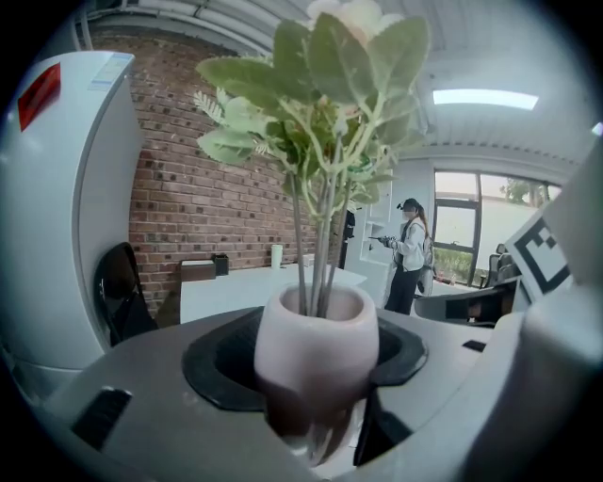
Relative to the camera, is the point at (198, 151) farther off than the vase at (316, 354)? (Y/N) Y.
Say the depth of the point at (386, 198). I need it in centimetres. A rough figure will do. 150cm.
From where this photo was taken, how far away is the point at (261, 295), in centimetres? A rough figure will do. 68cm.
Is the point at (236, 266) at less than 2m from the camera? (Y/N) Y.
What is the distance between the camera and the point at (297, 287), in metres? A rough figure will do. 0.09m.
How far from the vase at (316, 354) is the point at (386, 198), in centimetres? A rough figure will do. 183cm.
